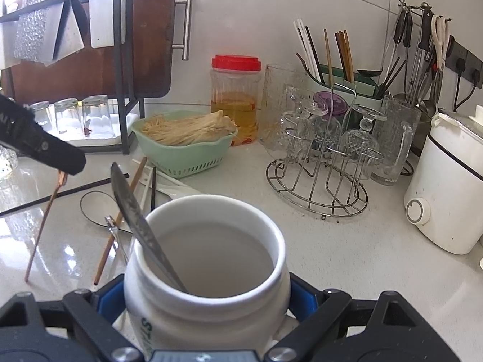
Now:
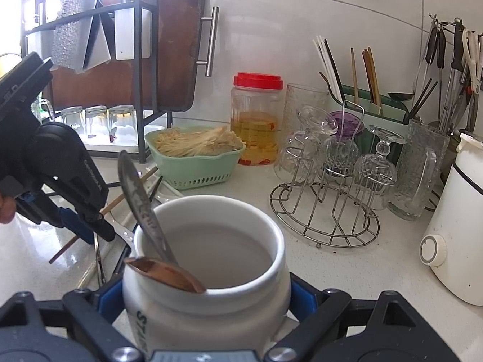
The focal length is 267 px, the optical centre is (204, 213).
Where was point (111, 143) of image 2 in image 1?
[87, 136]
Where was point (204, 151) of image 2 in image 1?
[204, 138]
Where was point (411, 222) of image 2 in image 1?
[390, 187]
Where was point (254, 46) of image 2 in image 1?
[228, 28]
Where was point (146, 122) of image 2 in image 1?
[127, 111]
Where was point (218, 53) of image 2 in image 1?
[193, 35]
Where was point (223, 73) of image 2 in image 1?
[196, 56]
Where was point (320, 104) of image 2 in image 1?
[299, 83]
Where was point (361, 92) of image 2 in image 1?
[335, 70]
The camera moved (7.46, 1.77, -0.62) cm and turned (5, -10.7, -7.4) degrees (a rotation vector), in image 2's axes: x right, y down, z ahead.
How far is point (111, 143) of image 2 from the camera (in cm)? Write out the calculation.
Match in image 1: (87, 136)
Lens distortion: too large to triangulate
Depth by eye ~ 50.7 cm
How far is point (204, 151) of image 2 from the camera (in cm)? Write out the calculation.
Match in image 1: (204, 138)
Lens distortion: small
With the camera's turn undone = (204, 138) rotated by (-5, 10.7, 7.4) degrees = (262, 165)
Parallax in x = 262 - 204 = 58 px
Pixels from centre = 262 - 204 = 58 px
Depth = (focal length * move right - pixels from centre * move ahead) / parallax = (267 * 7.46 - 58 * (-0.62)) / 58 = (1991.82 - (-35.96)) / 58 = 2027.78 / 58 = 35.0 cm
